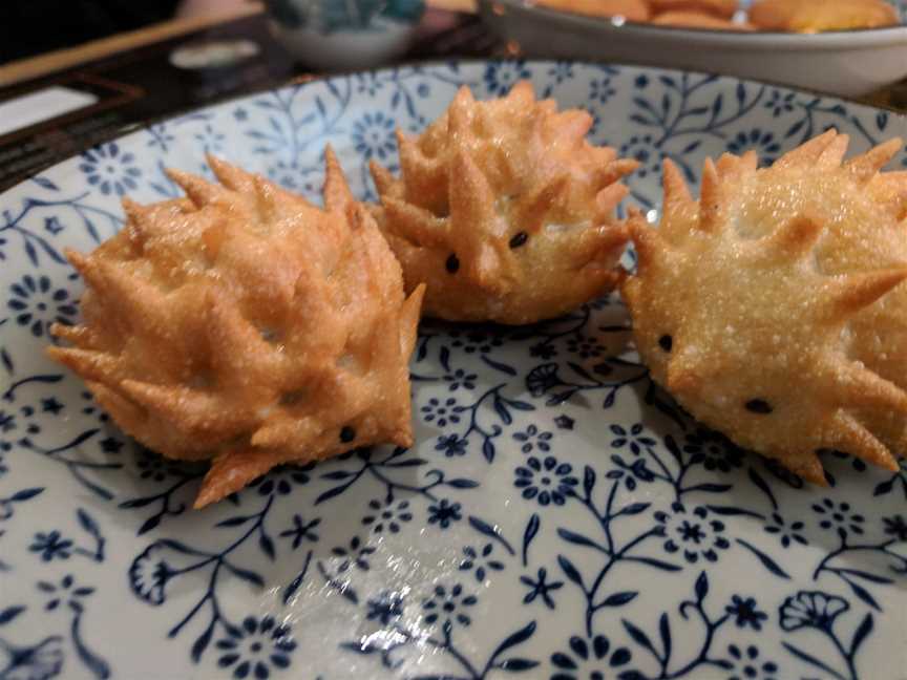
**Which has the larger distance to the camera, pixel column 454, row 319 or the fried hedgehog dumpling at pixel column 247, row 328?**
Pixel column 454, row 319

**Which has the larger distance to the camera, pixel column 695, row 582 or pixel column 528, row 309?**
Pixel column 528, row 309

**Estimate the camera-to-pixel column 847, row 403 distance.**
6.9 inches

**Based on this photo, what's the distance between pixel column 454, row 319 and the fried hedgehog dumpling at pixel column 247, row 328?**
2.2 inches

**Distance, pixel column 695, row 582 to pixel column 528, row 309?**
2.5 inches

